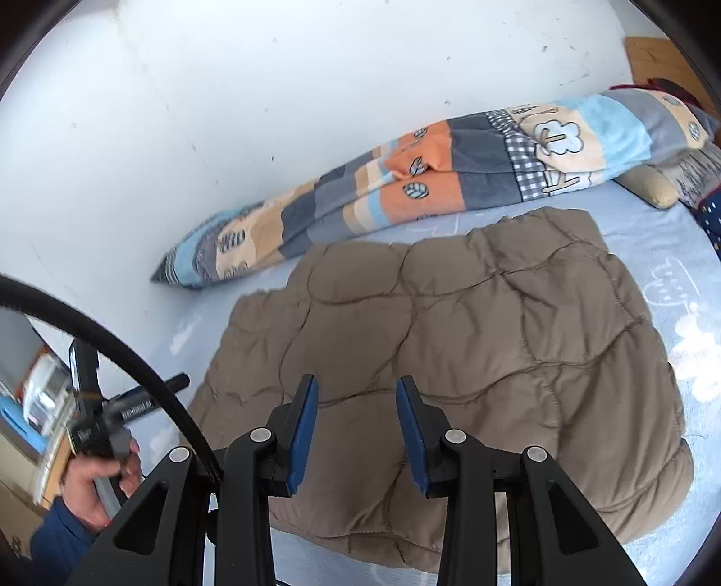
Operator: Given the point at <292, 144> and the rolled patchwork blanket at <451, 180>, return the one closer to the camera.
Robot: It looks like the rolled patchwork blanket at <451, 180> is nearer.
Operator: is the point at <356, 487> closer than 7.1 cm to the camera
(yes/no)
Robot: No
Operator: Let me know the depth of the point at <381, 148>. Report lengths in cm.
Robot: Estimated at 83 cm.
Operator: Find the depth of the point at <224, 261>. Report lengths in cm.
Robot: Its depth is about 78 cm.
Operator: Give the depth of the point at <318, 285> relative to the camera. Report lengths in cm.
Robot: The camera is 27 cm from the point at <318, 285>.
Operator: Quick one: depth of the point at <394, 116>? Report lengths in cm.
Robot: Somewhere near 79 cm.
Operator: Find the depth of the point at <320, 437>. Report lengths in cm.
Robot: The depth is 16 cm.
